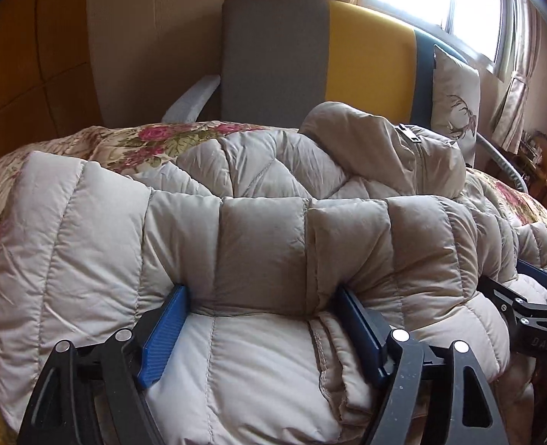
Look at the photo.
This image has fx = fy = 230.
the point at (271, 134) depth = 17.8 centimeters
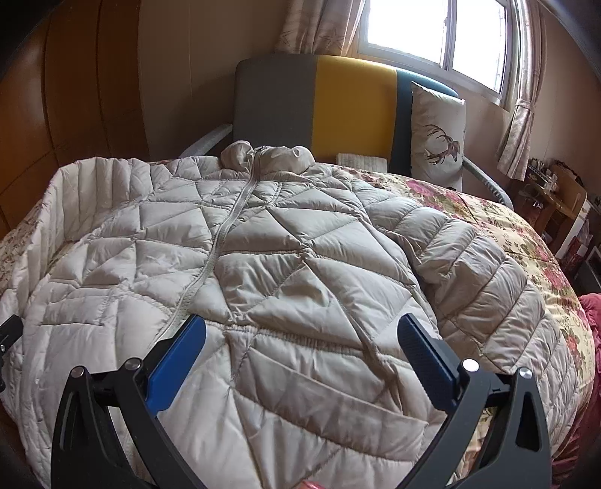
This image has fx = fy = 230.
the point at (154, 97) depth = 111.5 centimeters
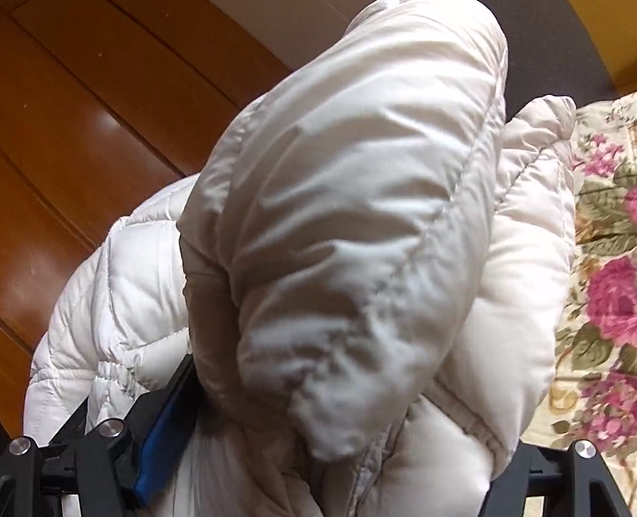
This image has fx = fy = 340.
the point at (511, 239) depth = 7.5 centimeters
